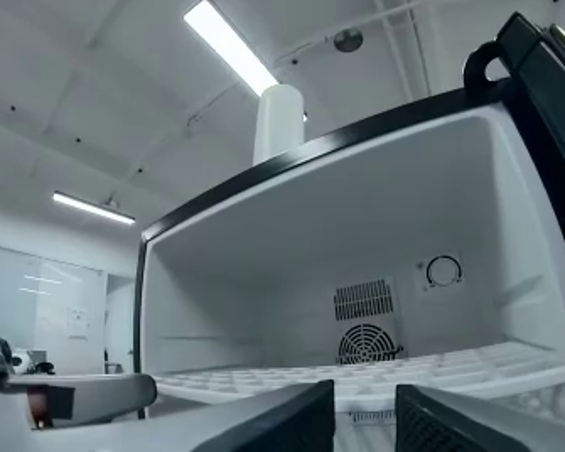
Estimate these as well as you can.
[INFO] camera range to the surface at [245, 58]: 1.6 m
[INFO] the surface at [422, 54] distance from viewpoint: 1.8 m
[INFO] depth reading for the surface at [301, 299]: 0.4 m
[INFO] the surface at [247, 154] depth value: 3.3 m
